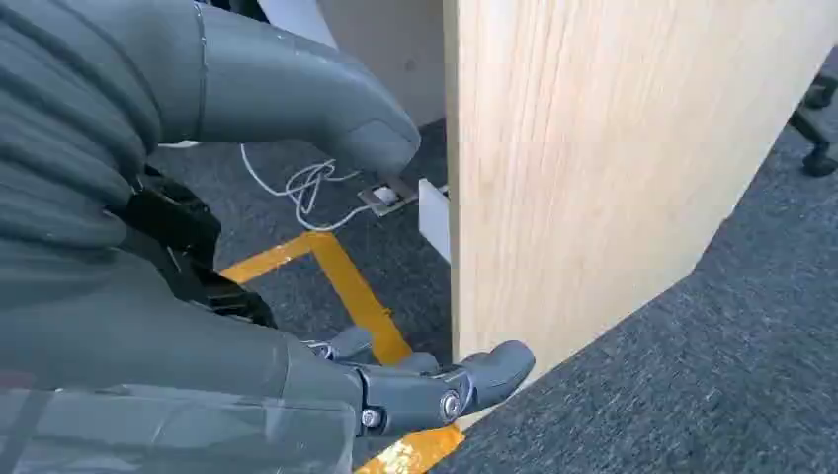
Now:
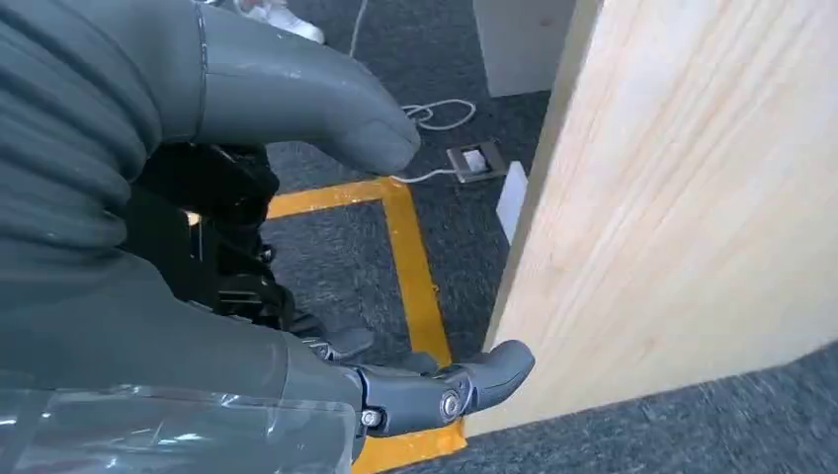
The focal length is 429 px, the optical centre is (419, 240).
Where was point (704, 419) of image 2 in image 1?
[649, 337]
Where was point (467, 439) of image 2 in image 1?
[465, 432]
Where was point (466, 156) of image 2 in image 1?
[377, 193]
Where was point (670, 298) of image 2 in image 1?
[578, 209]
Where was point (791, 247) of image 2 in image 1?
[641, 140]
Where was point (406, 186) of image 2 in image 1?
[330, 233]
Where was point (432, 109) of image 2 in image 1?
[332, 164]
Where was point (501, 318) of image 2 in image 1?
[458, 252]
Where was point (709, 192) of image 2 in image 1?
[568, 92]
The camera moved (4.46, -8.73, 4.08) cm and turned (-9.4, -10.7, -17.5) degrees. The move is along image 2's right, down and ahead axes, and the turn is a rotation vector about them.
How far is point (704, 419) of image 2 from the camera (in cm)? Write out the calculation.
Match in image 1: (649, 337)
Lens distortion: small
With the camera's turn undone = (649, 337) rotated by (9.4, 10.7, 17.5) degrees = (717, 355)
Parallax in y = 355 − 419 = -64 px
Pixels from centre = 355 − 240 = 115 px
Depth = (focal length × move down − pixels from centre × move ahead) ÷ parallax = (429 × (-8.73) − 115 × 4.08) ÷ (-64) = (-3745.17 − 469.2) ÷ (-64) = -4214.37 ÷ (-64) = 65.8 cm
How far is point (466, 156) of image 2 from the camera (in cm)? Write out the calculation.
Match in image 1: (377, 193)
Lens distortion: small
With the camera's turn undone = (377, 193) rotated by (9.4, 10.7, 17.5) degrees = (484, 122)
Parallax in y = 122 − 156 = -34 px
Pixels from centre = 122 − 240 = -118 px
Depth = (focal length × move down − pixels from centre × move ahead) ÷ parallax = (429 × (-8.73) − (-118) × 4.08) ÷ (-34) = (-3745.17 − (-481.44)) ÷ (-34) = -3263.73 ÷ (-34) = 96.0 cm
